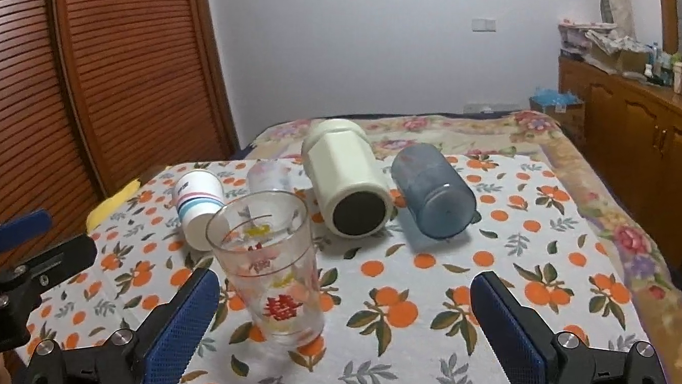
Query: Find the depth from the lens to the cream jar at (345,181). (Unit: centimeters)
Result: The cream jar at (345,181) sits about 29.4 centimeters away.
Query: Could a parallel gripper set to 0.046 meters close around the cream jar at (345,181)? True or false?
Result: false
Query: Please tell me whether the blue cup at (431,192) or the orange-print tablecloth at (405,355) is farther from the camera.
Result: The blue cup lies farther out.
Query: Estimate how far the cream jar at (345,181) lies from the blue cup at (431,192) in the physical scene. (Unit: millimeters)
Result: My estimate is 81 millimeters.
